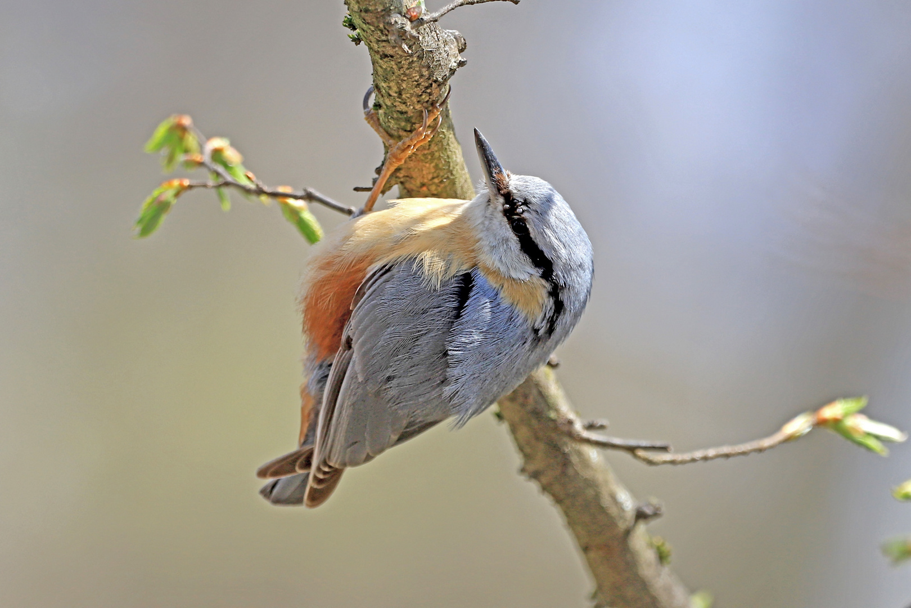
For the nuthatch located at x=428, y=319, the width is 63 mm.
